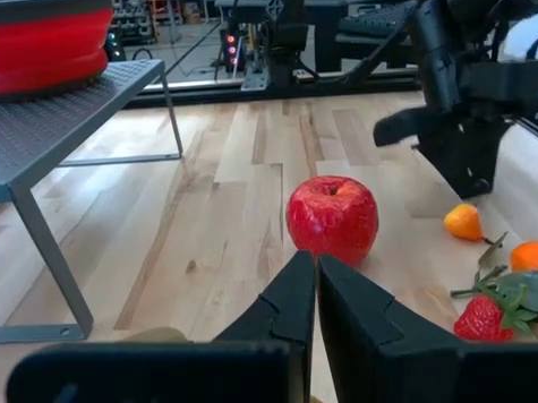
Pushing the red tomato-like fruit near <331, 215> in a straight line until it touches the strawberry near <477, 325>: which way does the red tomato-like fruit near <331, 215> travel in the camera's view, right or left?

Right.

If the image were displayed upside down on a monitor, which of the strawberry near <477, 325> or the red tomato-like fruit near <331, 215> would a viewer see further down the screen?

The red tomato-like fruit.

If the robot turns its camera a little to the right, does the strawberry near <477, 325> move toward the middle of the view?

Yes.

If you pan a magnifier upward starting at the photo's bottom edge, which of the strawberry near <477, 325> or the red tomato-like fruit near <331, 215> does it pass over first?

The strawberry.

